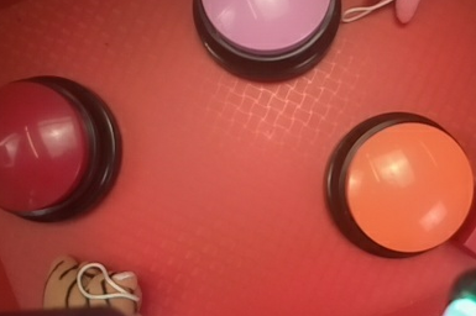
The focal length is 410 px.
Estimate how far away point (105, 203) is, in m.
0.25
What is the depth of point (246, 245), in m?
0.25
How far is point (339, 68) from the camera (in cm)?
25.6
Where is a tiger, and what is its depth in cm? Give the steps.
Pixel: (93, 285)
Edge pixels: (47, 279), (141, 301)
Size in the image = √((141 − 47)² + (301 − 279)²) = 97 px
Real size ≈ 5.6 cm
Depth = focal length × real size ÷ size in the image = 410 × 5.6 ÷ 97 = 23.7 cm
